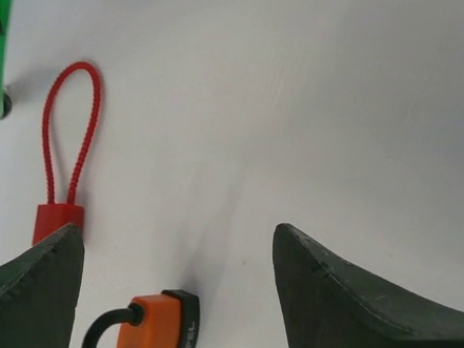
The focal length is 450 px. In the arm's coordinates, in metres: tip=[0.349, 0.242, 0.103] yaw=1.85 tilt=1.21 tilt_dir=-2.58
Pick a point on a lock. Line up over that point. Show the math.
Lock: at (157, 320)
Where the gripper would land: (295, 250)
Offset right in the picture ≈ -0.058 m
Offset up in the picture ≈ -0.033 m
Picture right, in the arm's axes = (cos(yaw), sin(yaw)) = (cos(1.85), sin(1.85)) = (-0.276, 0.961)
Picture up, in the arm's axes = (-sin(yaw), cos(yaw)) = (-0.961, -0.276)
Move = offset right × picture right + offset up × picture up = -0.058 × (-0.276, 0.961) + (-0.033) × (-0.961, -0.276) = (0.048, -0.047) m
Goal = tip + move = (0.349, 0.242) + (0.048, -0.047) = (0.397, 0.195) m
Length of the move = √(0.048² + (-0.047)²) = 0.067 m
Lined up before the move (within 0.02 m)? 0.067 ≥ 0.02, so no
